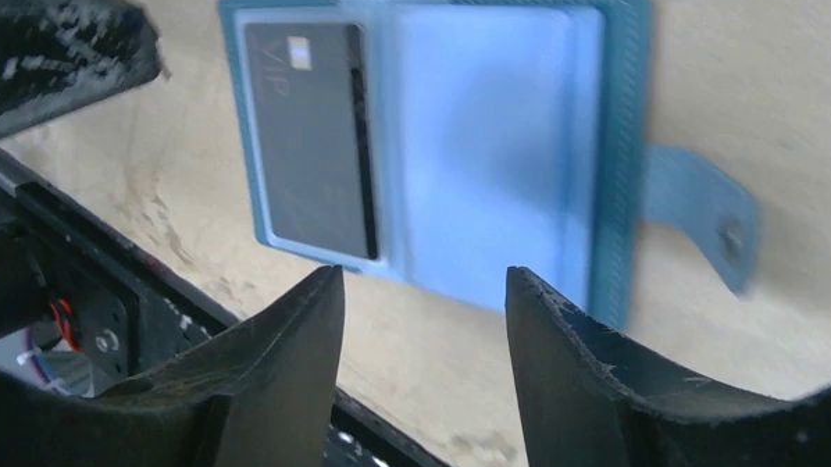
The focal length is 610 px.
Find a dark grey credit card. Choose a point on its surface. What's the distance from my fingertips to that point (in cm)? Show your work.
Where the fingertips would meet: pixel (421, 286), depth ~ 14.8 cm
Dark grey credit card: pixel (306, 56), depth ~ 20.7 cm
Ahead = object depth - fingertip depth = 20.7 - 14.8 = 5.9 cm
Right of the fingertips ~ -4.0 cm
Down from the fingertips ~ -6.8 cm
Distance = sqrt(ahead**2 + right**2 + down**2) = sqrt(5.9**2 + (-4.0)**2 + (-6.8)**2) = 9.9 cm
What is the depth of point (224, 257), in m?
0.289
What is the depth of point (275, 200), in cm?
23.9
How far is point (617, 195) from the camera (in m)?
0.165
